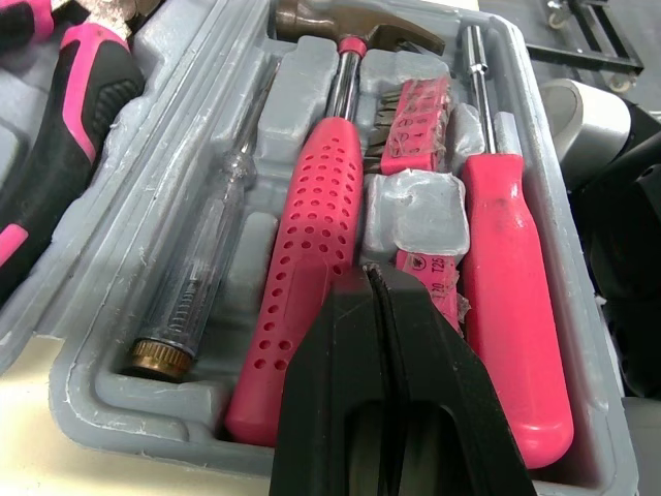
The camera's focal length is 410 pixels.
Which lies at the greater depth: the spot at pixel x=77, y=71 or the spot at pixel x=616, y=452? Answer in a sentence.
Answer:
The farther one is the spot at pixel x=77, y=71.
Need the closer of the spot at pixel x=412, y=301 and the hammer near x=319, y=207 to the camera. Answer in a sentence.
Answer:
The spot at pixel x=412, y=301 is closest.
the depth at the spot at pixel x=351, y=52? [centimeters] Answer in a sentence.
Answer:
It's about 16.1 centimeters away.
